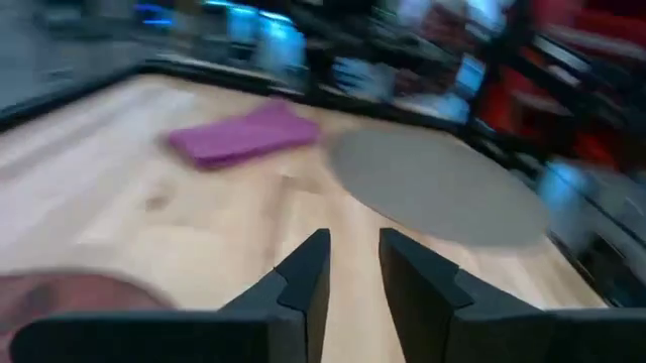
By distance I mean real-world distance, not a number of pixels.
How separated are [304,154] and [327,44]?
0.197m

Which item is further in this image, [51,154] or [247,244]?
[51,154]

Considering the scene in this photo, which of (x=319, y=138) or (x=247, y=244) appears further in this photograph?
(x=319, y=138)

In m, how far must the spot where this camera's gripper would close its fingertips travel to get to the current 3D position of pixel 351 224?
0.272

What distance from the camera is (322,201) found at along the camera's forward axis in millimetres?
406

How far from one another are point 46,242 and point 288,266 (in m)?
0.299

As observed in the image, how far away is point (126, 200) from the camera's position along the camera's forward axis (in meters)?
0.333

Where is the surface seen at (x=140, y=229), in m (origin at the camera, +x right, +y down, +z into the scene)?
(-0.173, 0.041, 0.305)

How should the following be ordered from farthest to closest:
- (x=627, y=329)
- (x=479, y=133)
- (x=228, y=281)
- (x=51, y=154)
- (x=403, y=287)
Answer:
1. (x=479, y=133)
2. (x=51, y=154)
3. (x=228, y=281)
4. (x=403, y=287)
5. (x=627, y=329)

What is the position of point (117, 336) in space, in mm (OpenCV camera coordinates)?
(-22, 16, 35)

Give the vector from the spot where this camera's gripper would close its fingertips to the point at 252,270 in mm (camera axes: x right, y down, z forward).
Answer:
(-75, 57, 182)

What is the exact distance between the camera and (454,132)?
75.8cm

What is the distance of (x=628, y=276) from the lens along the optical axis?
0.346 metres

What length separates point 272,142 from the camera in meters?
0.489

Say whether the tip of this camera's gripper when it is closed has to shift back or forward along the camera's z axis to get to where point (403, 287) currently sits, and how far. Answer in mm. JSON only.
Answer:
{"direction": "back", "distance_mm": 27}

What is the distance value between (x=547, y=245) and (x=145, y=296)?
46.7 cm

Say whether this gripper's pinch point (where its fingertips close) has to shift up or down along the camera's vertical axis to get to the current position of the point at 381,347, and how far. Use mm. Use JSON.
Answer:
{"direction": "down", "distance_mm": 109}

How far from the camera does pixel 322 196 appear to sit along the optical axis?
0.415m

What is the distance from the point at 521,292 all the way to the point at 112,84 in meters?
0.685

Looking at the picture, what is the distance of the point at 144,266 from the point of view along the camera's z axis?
0.888 feet

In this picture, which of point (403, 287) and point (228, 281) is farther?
point (228, 281)

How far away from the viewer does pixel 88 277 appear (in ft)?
0.782

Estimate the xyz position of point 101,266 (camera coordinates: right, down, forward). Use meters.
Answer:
(-0.182, 0.066, 0.262)

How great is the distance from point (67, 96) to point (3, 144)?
146mm

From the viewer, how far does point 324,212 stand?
1.268 feet

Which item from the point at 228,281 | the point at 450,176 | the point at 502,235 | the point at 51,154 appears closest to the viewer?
the point at 228,281

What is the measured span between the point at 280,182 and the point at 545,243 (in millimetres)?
360
